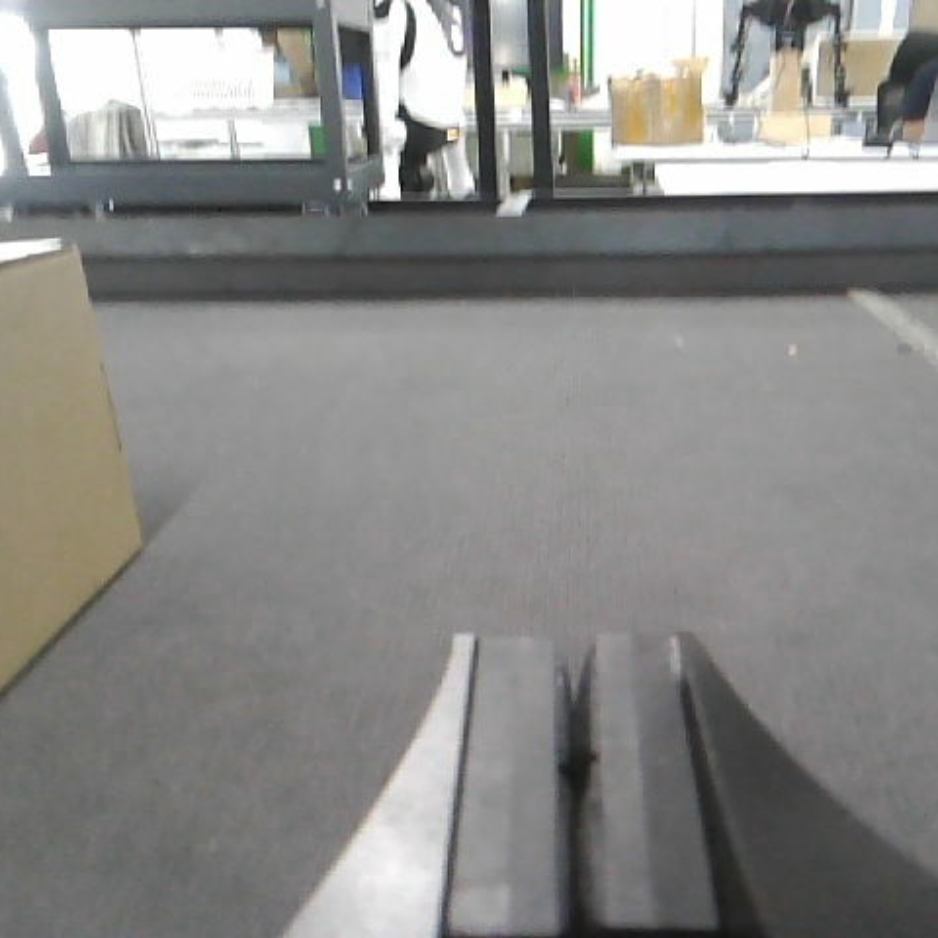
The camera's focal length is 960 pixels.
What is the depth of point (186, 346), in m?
0.845
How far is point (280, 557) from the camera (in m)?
0.483
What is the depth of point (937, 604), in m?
0.428
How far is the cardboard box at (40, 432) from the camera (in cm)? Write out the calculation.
True span ~ 17.0 cm
Endpoints: (40, 243), (40, 649)
Apparent span = 649 - 243 = 406 px
Distance = focal length * true span / apparent span = 960 * 17.0 / 406 = 40.2 cm
